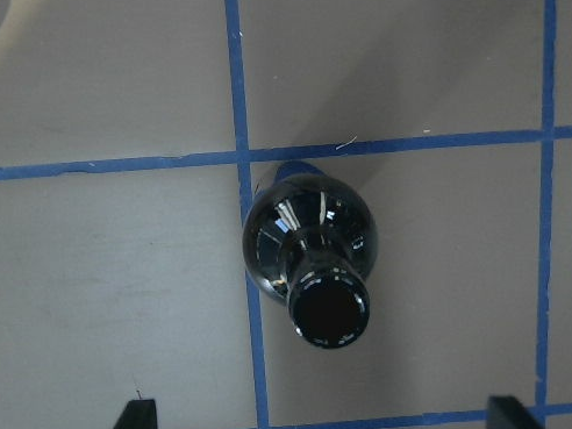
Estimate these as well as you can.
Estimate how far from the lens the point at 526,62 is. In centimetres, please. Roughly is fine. 42 centimetres
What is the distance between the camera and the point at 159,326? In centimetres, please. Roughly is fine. 44 centimetres
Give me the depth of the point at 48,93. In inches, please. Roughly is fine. 16 inches
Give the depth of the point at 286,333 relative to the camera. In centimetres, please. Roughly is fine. 45 centimetres
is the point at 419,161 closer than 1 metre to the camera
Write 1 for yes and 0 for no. 1
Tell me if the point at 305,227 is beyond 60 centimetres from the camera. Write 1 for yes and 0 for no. 0
